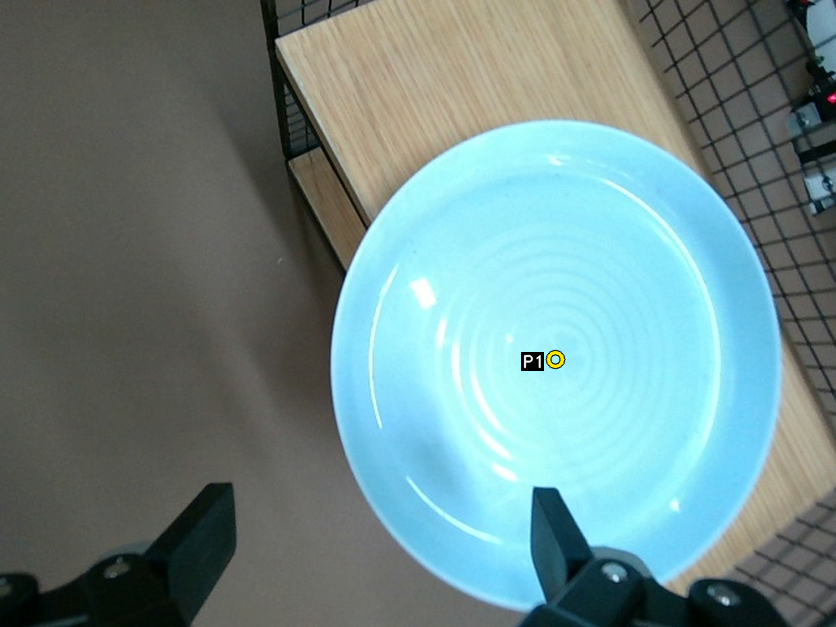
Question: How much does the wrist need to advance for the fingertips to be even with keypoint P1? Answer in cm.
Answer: Along the gripper's pointing direction, keypoint P1 lies ahead of the fingertips by 4.6 centimeters.

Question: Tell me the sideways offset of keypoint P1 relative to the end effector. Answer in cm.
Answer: I need to move sideways to line up with keypoint P1, and the move is 6.6 centimeters to the right.

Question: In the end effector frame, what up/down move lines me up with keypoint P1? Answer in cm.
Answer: The gripper's vertical error to keypoint P1, expressed in its own frame, is 3.6 centimeters up.

